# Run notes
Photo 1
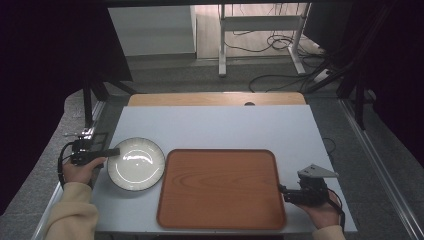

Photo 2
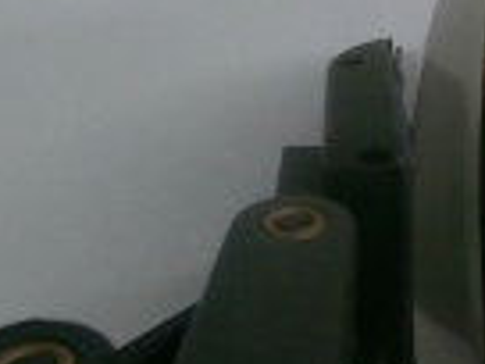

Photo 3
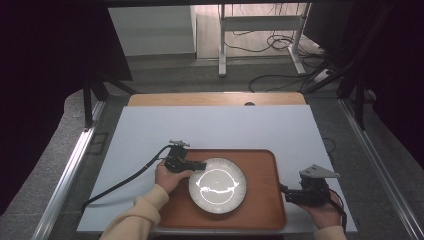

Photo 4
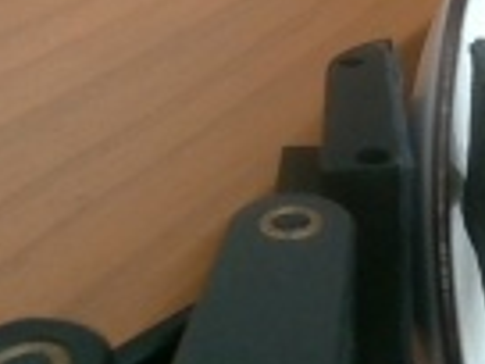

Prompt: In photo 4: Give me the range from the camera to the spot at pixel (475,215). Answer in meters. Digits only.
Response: 0.09

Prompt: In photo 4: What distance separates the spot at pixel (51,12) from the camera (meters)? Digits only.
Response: 0.12

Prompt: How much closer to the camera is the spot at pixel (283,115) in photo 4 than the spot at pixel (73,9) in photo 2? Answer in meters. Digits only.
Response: 0.03

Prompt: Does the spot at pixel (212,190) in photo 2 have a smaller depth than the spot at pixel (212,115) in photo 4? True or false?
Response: False

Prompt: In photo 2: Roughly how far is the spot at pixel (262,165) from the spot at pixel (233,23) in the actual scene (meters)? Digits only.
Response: 0.03

